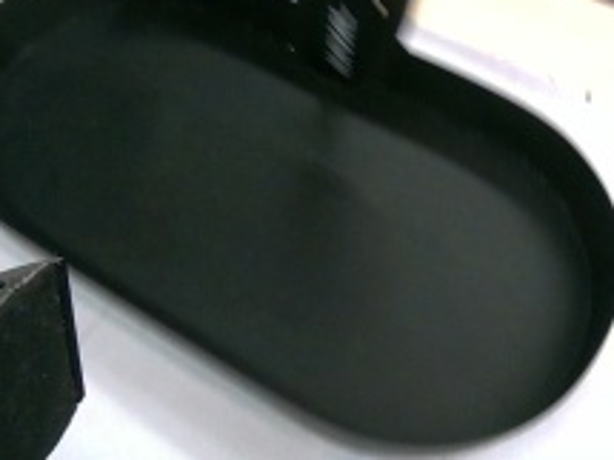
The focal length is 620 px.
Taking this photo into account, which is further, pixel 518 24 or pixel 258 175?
pixel 518 24

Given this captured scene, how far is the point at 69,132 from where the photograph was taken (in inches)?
11.34

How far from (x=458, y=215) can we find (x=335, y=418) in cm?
10.6

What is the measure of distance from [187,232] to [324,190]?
0.203ft

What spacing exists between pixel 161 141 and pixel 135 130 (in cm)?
1.4

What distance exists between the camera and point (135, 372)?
0.779 ft

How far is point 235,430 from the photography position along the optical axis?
0.745 ft

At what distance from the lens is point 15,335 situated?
0.078 m

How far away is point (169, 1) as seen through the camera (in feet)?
1.025

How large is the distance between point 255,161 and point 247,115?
2.5 centimetres

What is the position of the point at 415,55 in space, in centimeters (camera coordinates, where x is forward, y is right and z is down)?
(26.6, 4.6, -7.3)

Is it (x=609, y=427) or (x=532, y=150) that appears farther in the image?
(x=532, y=150)

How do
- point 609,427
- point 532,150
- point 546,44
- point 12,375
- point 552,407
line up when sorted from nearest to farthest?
point 12,375, point 552,407, point 609,427, point 532,150, point 546,44

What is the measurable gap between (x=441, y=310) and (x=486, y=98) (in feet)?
0.296

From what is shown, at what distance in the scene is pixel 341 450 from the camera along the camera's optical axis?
0.732 feet

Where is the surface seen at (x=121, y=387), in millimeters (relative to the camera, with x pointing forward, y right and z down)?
(235, -71, 61)

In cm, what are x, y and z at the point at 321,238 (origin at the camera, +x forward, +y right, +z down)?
(26.1, 0.6, 0.4)

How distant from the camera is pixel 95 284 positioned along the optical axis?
247 mm

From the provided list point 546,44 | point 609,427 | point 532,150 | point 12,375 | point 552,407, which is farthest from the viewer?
point 546,44

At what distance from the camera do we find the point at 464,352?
237 mm

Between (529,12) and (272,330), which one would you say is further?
(529,12)

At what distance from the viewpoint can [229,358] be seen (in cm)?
22.1

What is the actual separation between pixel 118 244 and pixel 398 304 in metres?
0.119
